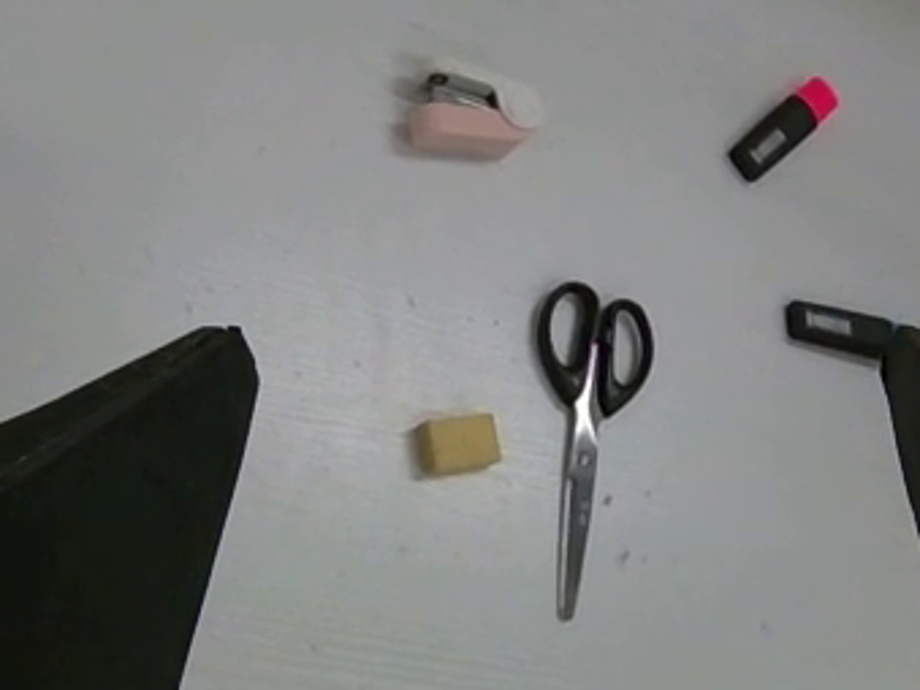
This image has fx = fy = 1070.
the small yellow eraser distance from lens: 18 in.
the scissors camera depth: 20 in.
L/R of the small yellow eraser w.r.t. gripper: Left.
